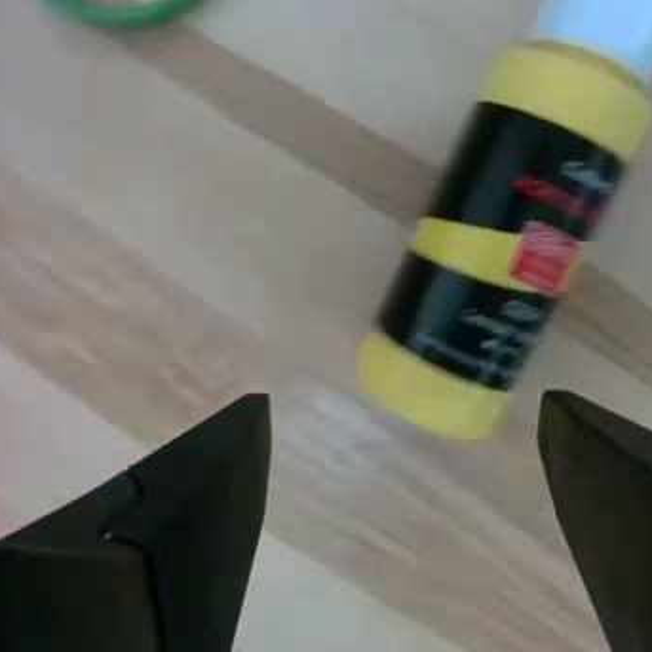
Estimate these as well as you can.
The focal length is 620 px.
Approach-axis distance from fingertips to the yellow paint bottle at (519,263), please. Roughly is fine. Around 2 centimeters to go.
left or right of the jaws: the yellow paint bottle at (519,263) Easy: right.
